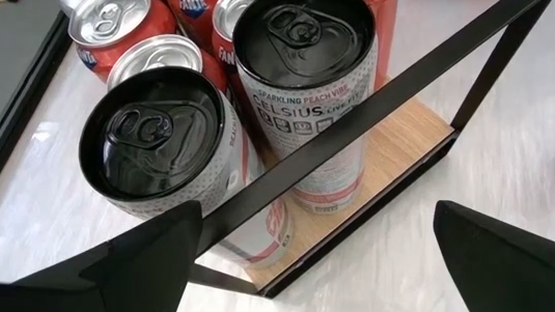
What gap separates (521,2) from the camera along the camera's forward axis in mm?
138

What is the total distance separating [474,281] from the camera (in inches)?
3.35

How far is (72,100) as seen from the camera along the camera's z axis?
1.349 ft

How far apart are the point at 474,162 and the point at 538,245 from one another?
0.819 feet

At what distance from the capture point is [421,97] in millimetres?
328

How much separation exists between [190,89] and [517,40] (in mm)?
169

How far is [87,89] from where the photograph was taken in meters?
0.415

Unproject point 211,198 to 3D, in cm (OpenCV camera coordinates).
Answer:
(-2.4, 1.5, 12.0)

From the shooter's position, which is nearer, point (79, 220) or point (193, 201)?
point (193, 201)

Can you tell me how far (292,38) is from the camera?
13.0 centimetres

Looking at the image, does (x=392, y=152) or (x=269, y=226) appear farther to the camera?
(x=392, y=152)

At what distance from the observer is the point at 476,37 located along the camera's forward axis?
135mm

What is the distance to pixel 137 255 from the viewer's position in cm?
7.0

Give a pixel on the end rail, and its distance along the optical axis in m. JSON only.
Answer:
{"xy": [395, 89], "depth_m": 0.132}

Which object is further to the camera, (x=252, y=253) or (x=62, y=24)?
(x=62, y=24)

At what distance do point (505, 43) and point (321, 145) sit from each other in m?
0.131

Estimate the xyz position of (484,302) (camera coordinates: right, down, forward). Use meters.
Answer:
(0.051, 0.036, 0.082)

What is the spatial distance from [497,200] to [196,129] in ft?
0.876
